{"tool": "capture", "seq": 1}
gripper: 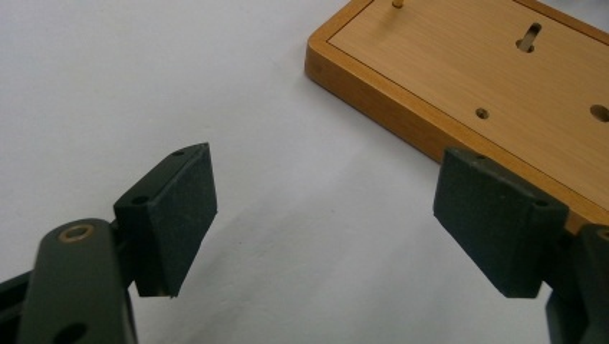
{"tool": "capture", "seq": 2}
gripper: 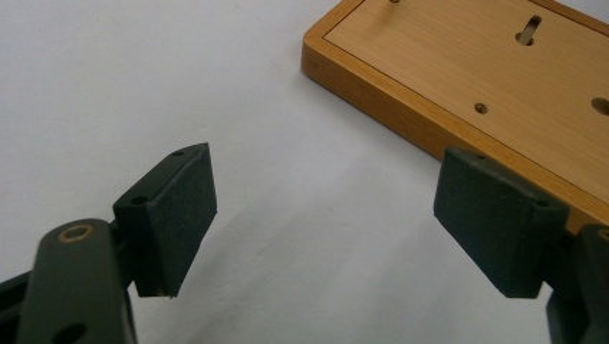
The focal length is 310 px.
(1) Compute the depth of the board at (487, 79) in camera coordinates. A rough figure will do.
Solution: Maybe 142 millimeters.
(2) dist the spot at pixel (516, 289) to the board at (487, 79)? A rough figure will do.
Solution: It comes to 102 millimeters.
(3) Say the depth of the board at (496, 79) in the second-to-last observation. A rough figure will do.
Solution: 146 millimeters.
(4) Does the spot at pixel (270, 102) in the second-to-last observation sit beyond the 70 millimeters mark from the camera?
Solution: Yes
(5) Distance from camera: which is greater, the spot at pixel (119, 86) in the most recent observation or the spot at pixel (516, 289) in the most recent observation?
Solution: That would be the spot at pixel (119, 86) in the most recent observation.
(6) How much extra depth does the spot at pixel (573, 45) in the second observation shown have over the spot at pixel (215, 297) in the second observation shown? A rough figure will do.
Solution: The gap is 45 millimeters.
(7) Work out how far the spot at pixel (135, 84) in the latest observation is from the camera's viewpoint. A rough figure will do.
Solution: It's about 153 millimeters away.
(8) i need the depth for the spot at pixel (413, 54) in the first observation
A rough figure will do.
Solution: Its depth is about 150 millimeters.
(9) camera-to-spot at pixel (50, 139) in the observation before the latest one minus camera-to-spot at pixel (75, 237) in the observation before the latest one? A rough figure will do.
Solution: It's 71 millimeters farther away.
